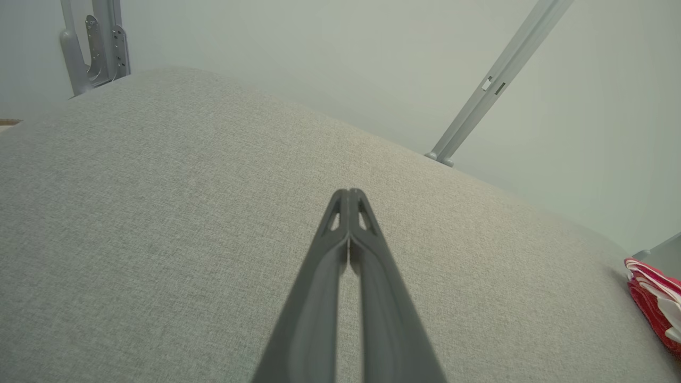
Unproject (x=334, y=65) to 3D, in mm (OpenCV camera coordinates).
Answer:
(-13, -302, 658)

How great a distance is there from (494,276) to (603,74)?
64.1cm

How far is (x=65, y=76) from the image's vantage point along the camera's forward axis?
568 millimetres

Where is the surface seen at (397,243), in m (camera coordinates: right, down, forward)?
(0.062, 0.063, 0.282)

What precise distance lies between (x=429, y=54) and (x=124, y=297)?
70.0 cm

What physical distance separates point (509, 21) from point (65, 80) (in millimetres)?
1027

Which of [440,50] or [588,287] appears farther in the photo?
[440,50]

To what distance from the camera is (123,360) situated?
0.486ft

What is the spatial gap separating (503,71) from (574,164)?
38.8 centimetres

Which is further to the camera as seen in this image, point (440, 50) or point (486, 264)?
point (440, 50)

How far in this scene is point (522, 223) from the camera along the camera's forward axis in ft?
1.39

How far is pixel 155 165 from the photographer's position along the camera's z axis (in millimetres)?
245

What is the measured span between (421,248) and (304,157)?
0.18 metres

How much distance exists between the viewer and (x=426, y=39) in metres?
0.60

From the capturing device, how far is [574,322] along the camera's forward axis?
0.30 meters

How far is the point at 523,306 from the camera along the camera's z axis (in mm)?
284

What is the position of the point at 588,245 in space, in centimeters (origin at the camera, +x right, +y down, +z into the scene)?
(46.1, 11.2, 46.5)

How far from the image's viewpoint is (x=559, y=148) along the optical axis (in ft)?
2.36

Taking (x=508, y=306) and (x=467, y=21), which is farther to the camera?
(x=467, y=21)

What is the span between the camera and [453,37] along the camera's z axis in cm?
59.5

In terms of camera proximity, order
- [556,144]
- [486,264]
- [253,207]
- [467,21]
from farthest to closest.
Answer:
[556,144] → [467,21] → [486,264] → [253,207]

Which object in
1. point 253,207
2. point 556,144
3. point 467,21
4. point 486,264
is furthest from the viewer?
point 556,144

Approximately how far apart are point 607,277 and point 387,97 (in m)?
0.58
